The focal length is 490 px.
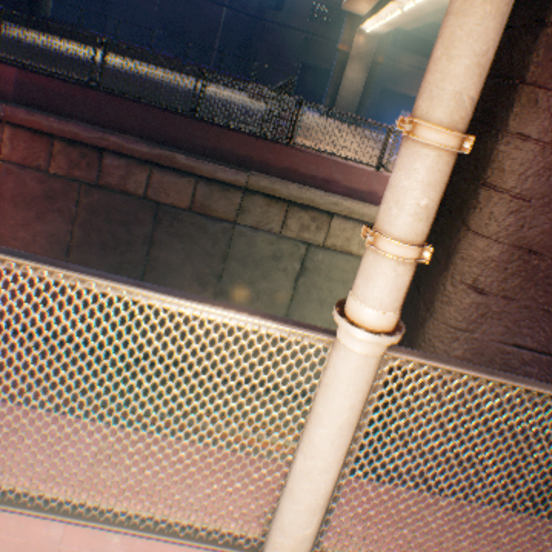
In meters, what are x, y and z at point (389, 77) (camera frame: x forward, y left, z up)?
(41.52, -10.29, 18.03)

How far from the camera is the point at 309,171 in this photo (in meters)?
12.7

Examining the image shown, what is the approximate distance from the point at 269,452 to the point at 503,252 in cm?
1085

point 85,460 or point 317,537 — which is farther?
point 85,460

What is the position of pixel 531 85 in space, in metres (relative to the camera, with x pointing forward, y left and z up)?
(3.19, -1.84, 1.37)

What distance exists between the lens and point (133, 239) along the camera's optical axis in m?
13.6

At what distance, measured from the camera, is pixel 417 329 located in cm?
426

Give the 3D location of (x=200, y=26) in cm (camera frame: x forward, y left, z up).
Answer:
(4057, 651, 2158)

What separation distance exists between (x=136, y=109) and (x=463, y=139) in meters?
12.1

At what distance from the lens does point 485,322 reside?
3.87 metres

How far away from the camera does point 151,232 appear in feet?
44.3

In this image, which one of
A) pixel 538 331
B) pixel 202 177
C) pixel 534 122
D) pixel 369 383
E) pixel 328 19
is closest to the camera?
pixel 369 383

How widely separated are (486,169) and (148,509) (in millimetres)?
3025

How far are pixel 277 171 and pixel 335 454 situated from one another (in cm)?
1115

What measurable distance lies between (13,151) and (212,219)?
5.17 m

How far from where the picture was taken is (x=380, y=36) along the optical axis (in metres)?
30.0

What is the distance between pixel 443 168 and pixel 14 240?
14.3m

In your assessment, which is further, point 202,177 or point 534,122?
point 202,177

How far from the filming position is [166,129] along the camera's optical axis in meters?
12.5

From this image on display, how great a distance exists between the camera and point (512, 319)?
12.6 ft

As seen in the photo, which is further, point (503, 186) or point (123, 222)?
point (123, 222)

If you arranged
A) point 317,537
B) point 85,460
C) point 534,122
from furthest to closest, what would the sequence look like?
point 534,122, point 85,460, point 317,537

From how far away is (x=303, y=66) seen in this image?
44294 mm
